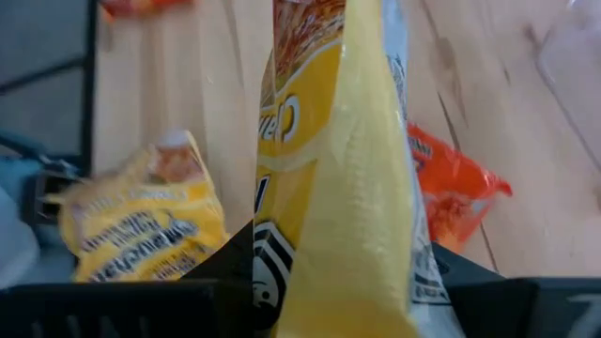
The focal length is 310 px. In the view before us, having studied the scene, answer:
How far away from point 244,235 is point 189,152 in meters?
0.189

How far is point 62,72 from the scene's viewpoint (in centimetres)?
38.0

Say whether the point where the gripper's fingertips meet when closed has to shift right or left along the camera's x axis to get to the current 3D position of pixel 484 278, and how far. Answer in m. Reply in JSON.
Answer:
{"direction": "right", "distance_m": 0.026}

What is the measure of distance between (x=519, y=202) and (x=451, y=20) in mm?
165

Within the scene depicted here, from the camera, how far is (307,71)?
6.7 centimetres

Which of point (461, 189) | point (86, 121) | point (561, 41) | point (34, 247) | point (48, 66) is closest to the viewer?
point (461, 189)

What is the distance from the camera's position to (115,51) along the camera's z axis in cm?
36.4

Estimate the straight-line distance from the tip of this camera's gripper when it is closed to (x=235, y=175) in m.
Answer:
0.189

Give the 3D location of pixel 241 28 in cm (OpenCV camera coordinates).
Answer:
(-6.1, -15.1, 32.5)

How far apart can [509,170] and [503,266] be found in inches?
2.77

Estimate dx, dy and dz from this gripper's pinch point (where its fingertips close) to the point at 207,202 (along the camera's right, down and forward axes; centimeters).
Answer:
(-8.2, 0.6, 12.9)

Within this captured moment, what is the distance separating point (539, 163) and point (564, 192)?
25 mm

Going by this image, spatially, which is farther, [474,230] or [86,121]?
[86,121]

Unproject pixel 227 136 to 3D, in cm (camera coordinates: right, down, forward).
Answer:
(-6.9, -3.3, 29.7)

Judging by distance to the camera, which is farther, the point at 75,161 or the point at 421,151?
the point at 75,161

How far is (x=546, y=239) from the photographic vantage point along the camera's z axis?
0.213 meters

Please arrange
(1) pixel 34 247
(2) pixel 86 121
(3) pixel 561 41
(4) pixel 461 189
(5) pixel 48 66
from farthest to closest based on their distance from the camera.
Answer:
(5) pixel 48 66, (2) pixel 86 121, (1) pixel 34 247, (3) pixel 561 41, (4) pixel 461 189

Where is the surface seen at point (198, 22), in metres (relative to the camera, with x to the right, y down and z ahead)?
(-0.112, -0.167, 0.342)

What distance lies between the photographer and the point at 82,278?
0.707ft

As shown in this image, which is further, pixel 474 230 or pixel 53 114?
pixel 53 114

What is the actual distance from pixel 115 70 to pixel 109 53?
0.028 meters

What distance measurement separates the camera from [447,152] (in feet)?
0.711

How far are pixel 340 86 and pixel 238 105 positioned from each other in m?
0.257

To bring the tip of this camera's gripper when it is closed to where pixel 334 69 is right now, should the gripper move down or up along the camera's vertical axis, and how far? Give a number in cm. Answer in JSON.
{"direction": "up", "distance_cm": 3.8}

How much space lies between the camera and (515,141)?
0.233 m

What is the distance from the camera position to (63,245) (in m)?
0.312

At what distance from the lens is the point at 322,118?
5.9cm
